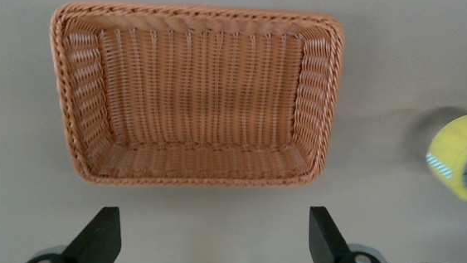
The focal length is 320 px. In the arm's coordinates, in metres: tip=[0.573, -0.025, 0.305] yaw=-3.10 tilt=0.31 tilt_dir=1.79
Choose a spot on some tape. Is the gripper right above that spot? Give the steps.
Tape: pixel (462, 155)
Where the gripper would land: (214, 54)
Gap right in the picture: about 0.328 m
Gap up in the picture: about -0.130 m
Picture right, in the arm's axes = (cos(yaw), sin(yaw)) = (cos(-3.10), sin(-3.10)) = (-0.999, -0.042)
Picture up, in the arm's axes = (-sin(yaw), cos(yaw)) = (0.042, -0.999)
Move = gap right * picture right + gap up * picture up = 0.328 * (-0.999, -0.042) + (-0.130) * (0.042, -0.999) = (-0.333, 0.116) m
New position = tip + move = (0.573, -0.025) + (-0.333, 0.116) = (0.240, 0.091) m
Distance to move = sqrt((-0.333)^2 + 0.116^2) = 0.353 m
Lined up (within 0.02 m)? 0.353 >= 0.02, so no
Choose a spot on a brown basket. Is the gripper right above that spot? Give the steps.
Brown basket: pixel (180, 94)
Where the gripper would land: (214, 54)
Gap right in the picture: about -0.050 m
Gap up in the picture: about -0.057 m
Picture right, in the arm's axes = (cos(yaw), sin(yaw)) = (cos(-3.10), sin(-3.10)) = (-0.999, -0.042)
Picture up, in the arm's axes = (-sin(yaw), cos(yaw)) = (0.042, -0.999)
Move = gap right * picture right + gap up * picture up = -0.050 * (-0.999, -0.042) + (-0.057) * (0.042, -0.999) = (0.048, 0.059) m
New position = tip + move = (0.573, -0.025) + (0.048, 0.059) = (0.621, 0.034) m
Distance to move = sqrt(0.048^2 + 0.059^2) = 0.076 m
Lined up (within 0.02 m)? 0.076 >= 0.02, so no
